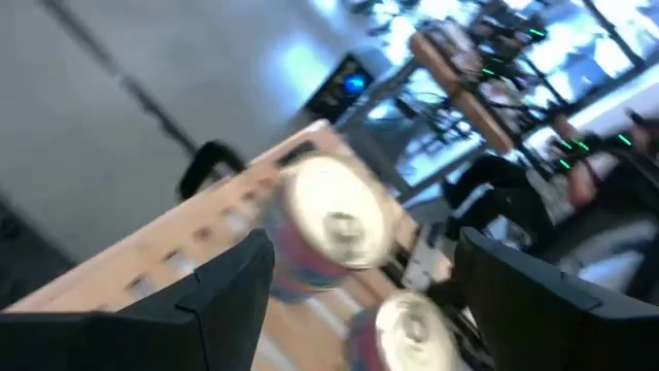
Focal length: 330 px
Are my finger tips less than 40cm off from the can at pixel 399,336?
yes

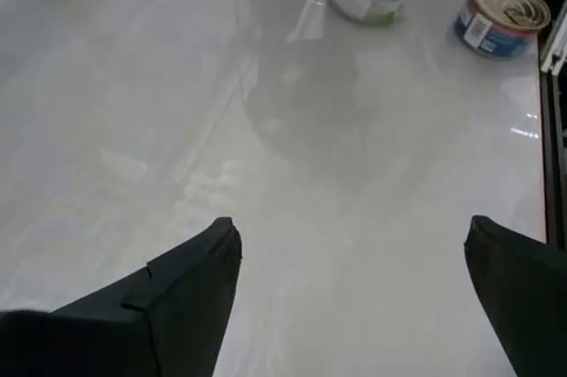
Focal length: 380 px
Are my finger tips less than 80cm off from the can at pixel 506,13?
yes

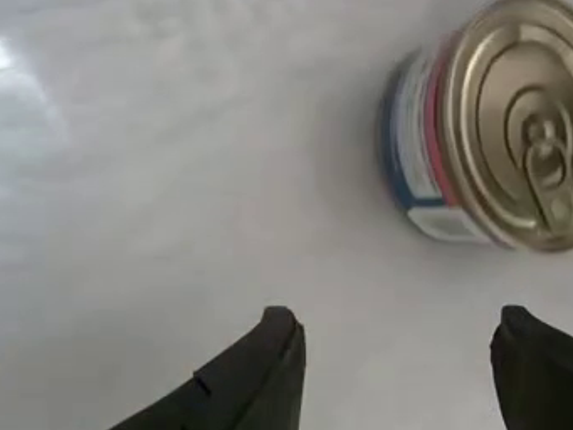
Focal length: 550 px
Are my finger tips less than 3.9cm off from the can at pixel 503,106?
no

